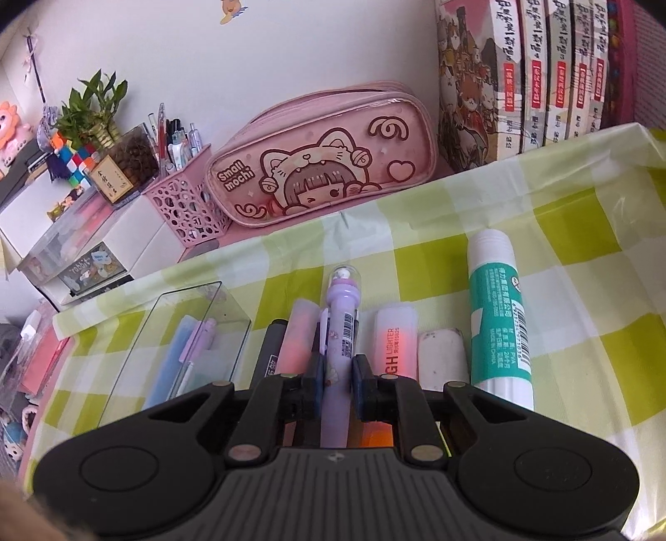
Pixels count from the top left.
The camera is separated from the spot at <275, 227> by 322 mm.
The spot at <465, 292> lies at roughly 182 mm from the camera.
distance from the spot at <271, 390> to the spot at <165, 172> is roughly 331 mm
